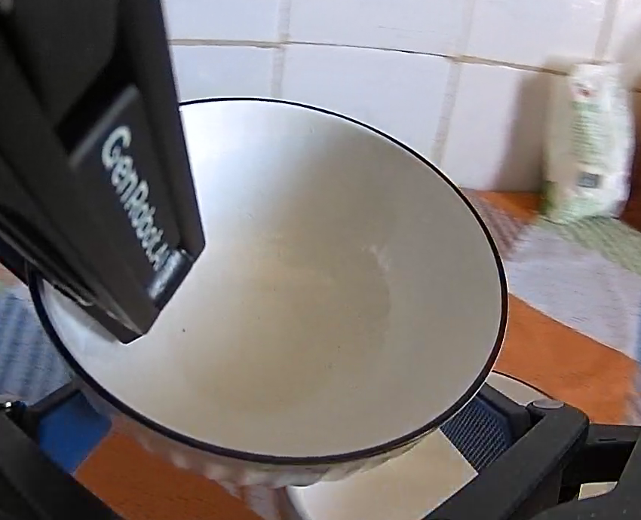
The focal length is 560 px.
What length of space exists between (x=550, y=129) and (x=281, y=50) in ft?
0.84

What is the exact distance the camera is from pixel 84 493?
0.06 meters

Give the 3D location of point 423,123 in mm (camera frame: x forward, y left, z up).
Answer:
(480, -92, 119)

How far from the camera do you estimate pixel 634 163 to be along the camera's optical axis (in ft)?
1.68

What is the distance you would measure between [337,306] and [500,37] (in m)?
0.39

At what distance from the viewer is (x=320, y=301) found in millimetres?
150

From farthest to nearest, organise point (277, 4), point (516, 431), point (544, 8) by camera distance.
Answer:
point (544, 8) → point (277, 4) → point (516, 431)

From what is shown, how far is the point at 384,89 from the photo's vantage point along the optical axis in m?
0.46

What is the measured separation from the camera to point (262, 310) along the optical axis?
0.483 ft

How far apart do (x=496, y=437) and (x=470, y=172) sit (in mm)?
442

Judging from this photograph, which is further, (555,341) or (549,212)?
(549,212)

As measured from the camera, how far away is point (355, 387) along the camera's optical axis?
13.2cm

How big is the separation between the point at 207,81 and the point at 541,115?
12.13 inches

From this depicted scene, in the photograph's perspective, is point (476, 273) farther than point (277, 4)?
No

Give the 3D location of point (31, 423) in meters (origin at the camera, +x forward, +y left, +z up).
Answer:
(0.092, 0.053, -0.031)

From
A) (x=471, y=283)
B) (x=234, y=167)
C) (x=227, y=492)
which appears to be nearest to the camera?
(x=471, y=283)

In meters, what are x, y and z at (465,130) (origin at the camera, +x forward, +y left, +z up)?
(0.490, -0.133, 0.117)

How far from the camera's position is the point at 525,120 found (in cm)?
49.5

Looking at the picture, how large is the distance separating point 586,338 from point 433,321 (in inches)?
11.19

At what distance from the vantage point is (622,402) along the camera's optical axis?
316mm

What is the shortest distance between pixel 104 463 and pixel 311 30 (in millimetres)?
341

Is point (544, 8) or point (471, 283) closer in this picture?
point (471, 283)

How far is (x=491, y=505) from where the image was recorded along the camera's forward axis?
65 millimetres
